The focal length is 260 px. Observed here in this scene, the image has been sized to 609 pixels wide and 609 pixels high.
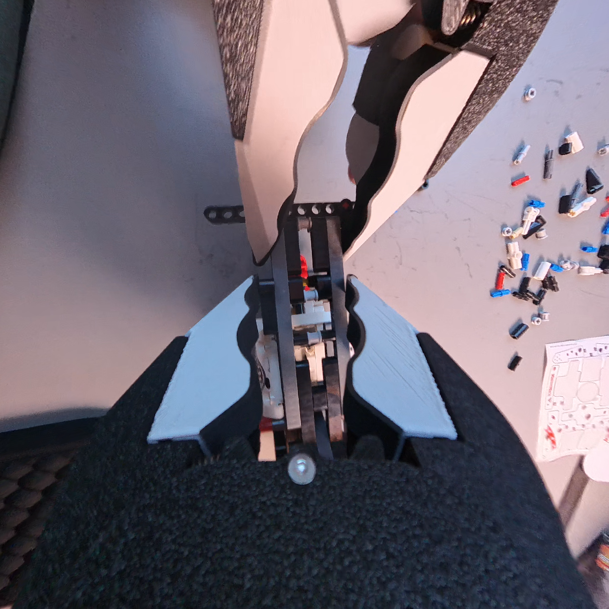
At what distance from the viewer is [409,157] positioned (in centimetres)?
10.4

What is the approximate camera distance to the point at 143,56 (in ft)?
0.551

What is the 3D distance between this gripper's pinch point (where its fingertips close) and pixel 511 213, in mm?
216

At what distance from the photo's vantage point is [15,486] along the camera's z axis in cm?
17.1

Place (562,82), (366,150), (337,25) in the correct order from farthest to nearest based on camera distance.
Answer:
1. (562,82)
2. (366,150)
3. (337,25)

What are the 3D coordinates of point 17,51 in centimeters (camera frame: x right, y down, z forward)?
(-17.6, -15.5, 15.6)

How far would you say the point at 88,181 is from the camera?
172 millimetres

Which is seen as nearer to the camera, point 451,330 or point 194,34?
point 194,34

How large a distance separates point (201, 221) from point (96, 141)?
0.263 feet

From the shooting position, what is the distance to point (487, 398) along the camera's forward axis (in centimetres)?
7.1

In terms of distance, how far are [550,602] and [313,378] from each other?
114mm

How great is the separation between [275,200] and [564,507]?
0.465 metres

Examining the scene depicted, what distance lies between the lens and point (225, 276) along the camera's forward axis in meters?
0.197

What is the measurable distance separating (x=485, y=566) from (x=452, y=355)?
0.232 metres

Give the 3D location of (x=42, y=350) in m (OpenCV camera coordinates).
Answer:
(-0.185, 0.032, 0.181)

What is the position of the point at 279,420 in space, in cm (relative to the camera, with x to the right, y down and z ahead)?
(-1.4, 6.5, 14.3)

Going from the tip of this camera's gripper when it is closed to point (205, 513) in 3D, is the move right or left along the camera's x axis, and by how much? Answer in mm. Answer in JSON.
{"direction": "left", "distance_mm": 18}

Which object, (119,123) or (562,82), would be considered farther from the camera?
(562,82)

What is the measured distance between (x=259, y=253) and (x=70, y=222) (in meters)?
0.144

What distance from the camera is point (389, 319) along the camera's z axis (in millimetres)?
101

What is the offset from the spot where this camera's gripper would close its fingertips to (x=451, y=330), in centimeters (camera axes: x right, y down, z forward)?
(13.8, 3.9, 8.6)

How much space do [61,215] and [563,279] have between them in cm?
42.8

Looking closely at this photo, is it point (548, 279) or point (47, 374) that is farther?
point (548, 279)

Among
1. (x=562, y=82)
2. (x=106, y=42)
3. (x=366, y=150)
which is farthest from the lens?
(x=562, y=82)

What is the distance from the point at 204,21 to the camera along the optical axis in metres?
0.171

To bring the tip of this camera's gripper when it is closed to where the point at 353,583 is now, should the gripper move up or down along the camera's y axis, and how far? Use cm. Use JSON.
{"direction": "down", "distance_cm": 5.6}

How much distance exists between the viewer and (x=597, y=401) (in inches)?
10.87
